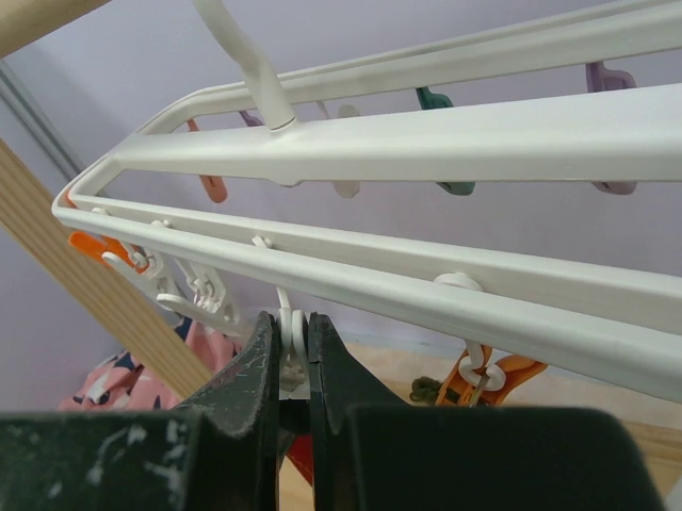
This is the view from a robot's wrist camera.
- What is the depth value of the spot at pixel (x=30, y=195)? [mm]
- about 366 mm
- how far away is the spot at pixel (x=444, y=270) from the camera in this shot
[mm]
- about 130 mm
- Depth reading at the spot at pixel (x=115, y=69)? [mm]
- about 600 mm
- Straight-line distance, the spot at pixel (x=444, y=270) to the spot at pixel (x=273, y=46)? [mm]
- about 431 mm
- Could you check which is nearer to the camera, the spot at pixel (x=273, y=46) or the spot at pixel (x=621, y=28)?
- the spot at pixel (x=621, y=28)
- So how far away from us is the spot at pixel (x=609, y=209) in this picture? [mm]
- about 450 mm
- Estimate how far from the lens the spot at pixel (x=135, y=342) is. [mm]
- about 460 mm
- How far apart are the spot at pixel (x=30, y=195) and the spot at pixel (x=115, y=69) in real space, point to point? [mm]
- about 311 mm
